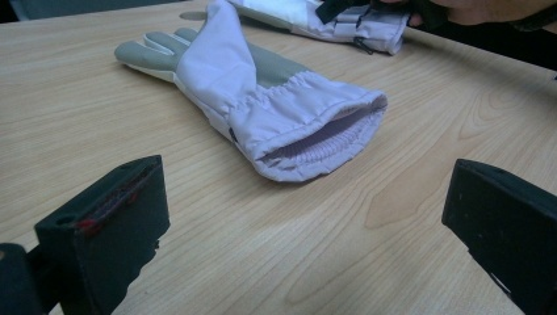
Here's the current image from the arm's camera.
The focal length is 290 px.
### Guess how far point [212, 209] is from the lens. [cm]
15.6 centimetres

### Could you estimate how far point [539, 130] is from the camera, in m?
0.237 metres

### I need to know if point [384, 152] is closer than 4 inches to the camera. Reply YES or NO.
NO

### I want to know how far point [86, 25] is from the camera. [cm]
36.6 centimetres

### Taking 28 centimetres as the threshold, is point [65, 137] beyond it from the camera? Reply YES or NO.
NO

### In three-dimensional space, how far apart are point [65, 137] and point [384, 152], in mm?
222 millimetres

